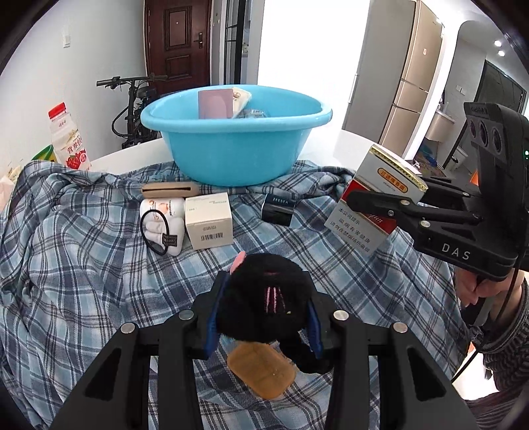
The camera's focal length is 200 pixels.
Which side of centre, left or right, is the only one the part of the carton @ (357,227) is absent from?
Left
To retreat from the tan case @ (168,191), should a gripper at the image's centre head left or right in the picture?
Right
